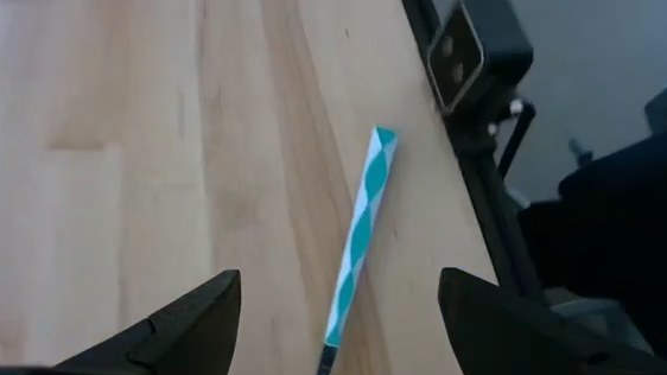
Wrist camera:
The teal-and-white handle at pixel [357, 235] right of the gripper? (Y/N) Y
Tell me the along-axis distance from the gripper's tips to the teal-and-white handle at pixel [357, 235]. around 0.084 meters
